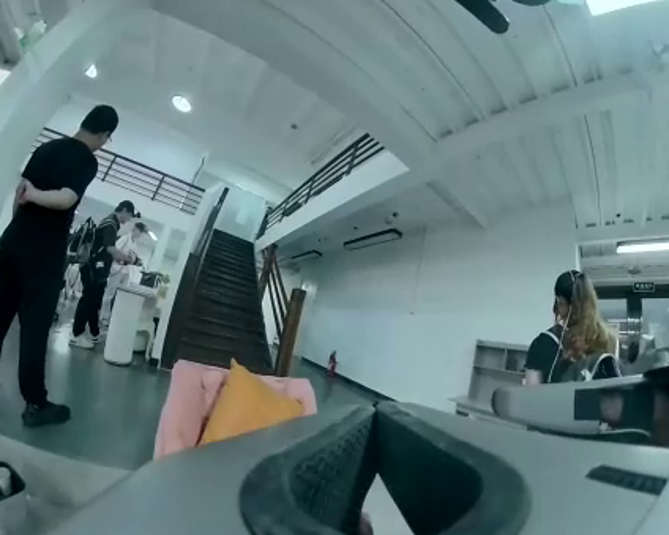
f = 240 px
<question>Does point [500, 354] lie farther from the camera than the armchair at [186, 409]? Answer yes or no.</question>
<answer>yes</answer>
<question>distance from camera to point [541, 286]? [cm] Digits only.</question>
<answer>182.5</answer>
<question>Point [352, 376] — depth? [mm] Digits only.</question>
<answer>3598</answer>
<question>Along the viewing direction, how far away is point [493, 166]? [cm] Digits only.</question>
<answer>192.3</answer>
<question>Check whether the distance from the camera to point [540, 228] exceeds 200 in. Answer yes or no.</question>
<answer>no</answer>
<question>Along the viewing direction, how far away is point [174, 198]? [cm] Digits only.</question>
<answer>541.6</answer>
